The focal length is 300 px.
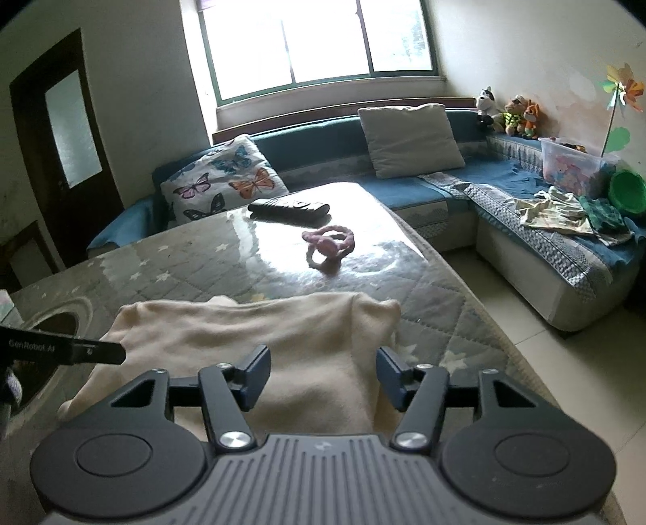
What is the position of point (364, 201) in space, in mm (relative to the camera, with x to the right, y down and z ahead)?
(65, -126, 465)

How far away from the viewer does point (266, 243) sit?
0.405 m

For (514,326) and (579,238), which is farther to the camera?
(514,326)

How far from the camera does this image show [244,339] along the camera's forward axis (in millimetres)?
209

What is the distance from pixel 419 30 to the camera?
1954mm

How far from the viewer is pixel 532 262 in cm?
94.5

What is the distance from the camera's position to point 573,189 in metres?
1.005

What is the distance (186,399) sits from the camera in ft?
0.276

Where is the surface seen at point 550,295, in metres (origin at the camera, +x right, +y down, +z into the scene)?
(0.837, 0.056, 0.873)

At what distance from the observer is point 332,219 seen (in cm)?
42.9

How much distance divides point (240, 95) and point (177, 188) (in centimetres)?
129.6

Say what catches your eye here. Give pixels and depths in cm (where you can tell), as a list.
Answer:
- clear plastic box [569, 165]
- plain grey cushion [410, 139]: 160.2 cm
- blue L-shaped sofa [424, 189]: 138.6 cm

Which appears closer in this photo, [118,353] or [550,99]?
[118,353]

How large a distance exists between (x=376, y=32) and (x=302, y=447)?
297.9 cm

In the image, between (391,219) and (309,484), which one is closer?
(309,484)

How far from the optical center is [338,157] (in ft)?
5.659

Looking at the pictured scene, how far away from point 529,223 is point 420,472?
3.911 feet

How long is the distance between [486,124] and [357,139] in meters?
0.928
